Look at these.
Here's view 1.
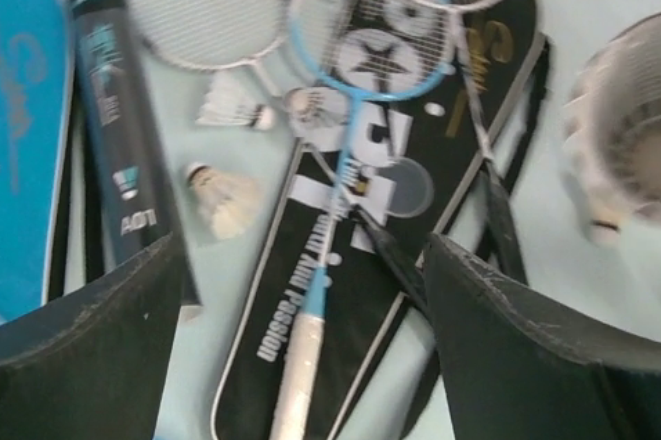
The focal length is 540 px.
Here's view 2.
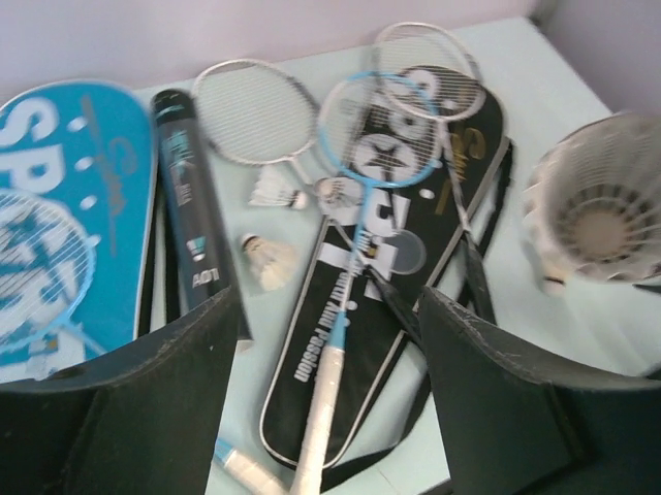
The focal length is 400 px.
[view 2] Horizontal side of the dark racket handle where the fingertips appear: left
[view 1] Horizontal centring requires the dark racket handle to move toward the left.
